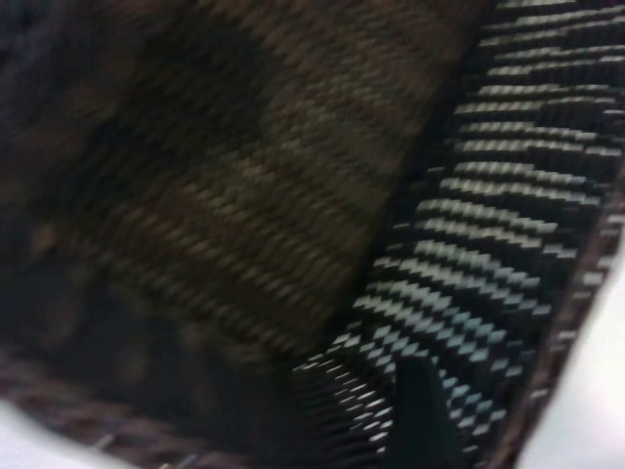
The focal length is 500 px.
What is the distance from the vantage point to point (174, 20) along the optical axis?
20.6cm

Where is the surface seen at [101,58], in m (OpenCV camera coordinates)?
(-0.084, -0.063, 0.196)

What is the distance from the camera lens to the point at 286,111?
223mm

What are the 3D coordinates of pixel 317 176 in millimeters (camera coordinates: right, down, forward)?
(0, -21, 229)

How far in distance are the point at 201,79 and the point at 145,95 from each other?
0.024 metres

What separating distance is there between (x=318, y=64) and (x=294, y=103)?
21mm

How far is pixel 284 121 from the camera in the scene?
0.223 metres

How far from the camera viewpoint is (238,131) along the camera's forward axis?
0.216 metres

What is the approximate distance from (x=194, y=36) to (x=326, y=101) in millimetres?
62

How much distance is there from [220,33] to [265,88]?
2.9 centimetres

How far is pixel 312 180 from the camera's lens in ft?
0.749

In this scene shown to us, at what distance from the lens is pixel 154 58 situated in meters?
0.203

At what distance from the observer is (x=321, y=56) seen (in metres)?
0.228

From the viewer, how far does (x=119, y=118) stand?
200mm

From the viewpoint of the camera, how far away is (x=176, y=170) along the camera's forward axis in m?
0.208

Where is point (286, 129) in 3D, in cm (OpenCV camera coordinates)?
(-1.4, -4.1, 22.4)

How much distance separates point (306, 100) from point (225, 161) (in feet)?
0.152

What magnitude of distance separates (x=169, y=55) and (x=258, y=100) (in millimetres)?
40
